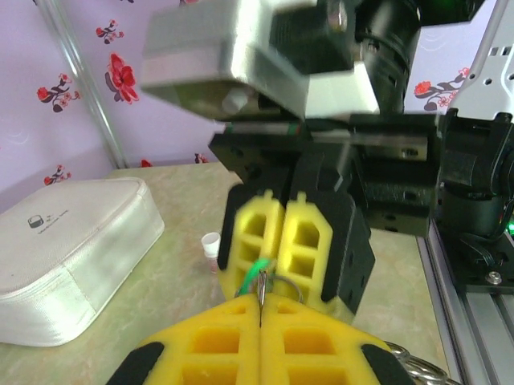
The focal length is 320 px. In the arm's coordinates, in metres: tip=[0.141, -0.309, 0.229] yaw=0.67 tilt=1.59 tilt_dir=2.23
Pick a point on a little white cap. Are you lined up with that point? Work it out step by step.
Little white cap: pixel (210, 243)
Spot straight below the gripper: below the image
Offset right in the image ≈ -0.100 m
Offset up in the image ≈ 0.251 m
Image right, in the arm's axes = (cos(yaw), sin(yaw)) = (cos(0.67), sin(0.67)) = (0.784, 0.621)
Image up, in the arm's axes = (-sin(yaw), cos(yaw)) = (-0.621, 0.784)
Move = offset right · image right + offset up · image up = -0.100 · (0.784, 0.621) + 0.251 · (-0.621, 0.784) = (-0.234, 0.135) m
Goal = tip + move = (0.141, -0.309) + (-0.234, 0.135) = (-0.093, -0.174) m
Length of the move = √((-0.234)² + 0.135²) = 0.270 m
Lined up (within 0.02 m)? 0.270 ≥ 0.02, so no
